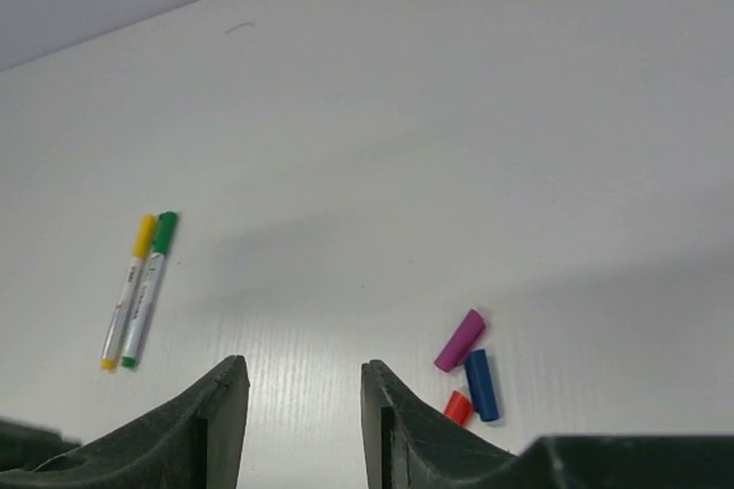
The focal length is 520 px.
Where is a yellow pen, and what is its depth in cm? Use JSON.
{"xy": [148, 226], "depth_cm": 45.7}
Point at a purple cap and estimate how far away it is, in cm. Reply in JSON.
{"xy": [473, 324], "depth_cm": 31.8}
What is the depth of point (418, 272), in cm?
35.4
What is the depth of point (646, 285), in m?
0.298
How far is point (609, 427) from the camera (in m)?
0.278
